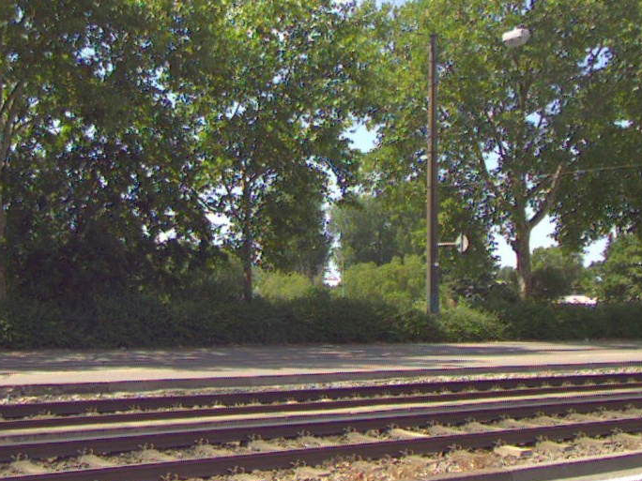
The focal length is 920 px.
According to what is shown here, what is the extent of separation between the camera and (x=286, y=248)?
32360mm

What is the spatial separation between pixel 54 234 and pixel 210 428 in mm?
18317

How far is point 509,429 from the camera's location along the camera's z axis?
1018 centimetres

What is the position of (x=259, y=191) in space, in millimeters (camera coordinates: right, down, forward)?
(-2078, -1542, 30556)

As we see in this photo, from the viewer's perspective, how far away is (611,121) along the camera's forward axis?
41.0 metres

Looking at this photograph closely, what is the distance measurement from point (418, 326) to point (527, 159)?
372 inches

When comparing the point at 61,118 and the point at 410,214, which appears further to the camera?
the point at 410,214

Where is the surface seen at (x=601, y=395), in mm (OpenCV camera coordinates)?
(3852, 2119, 13863)

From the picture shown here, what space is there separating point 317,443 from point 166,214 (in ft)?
85.8

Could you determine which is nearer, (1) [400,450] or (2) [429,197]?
(1) [400,450]

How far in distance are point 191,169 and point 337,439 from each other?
24.5m

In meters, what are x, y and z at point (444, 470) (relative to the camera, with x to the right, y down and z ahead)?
(0.94, 1.73, 7.45)

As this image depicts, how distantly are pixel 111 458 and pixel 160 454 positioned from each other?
1.58 feet

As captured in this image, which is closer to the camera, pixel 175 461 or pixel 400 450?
pixel 175 461

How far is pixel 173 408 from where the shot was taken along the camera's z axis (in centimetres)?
1097

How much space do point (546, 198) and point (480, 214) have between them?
3.15 metres

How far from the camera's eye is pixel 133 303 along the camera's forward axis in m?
27.2

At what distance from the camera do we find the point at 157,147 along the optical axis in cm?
3180

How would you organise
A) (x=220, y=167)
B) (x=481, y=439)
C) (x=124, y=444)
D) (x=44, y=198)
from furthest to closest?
(x=220, y=167) → (x=44, y=198) → (x=481, y=439) → (x=124, y=444)

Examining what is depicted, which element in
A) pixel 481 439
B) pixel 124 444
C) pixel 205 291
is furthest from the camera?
pixel 205 291

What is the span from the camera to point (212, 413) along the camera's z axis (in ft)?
33.5

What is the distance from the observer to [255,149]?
30.1 m

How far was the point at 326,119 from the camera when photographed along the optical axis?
2996 centimetres
